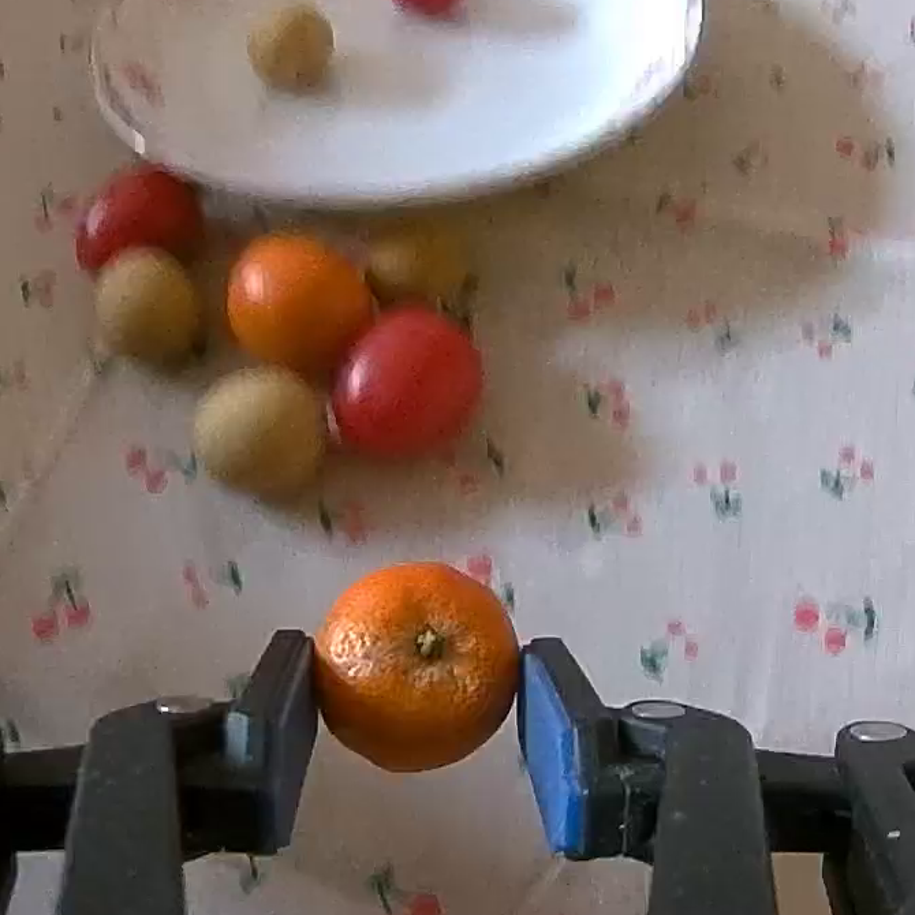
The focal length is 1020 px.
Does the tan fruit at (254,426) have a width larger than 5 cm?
no
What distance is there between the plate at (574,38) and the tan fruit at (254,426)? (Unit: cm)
17.3 cm
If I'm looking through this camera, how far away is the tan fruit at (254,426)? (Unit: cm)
22.1 cm
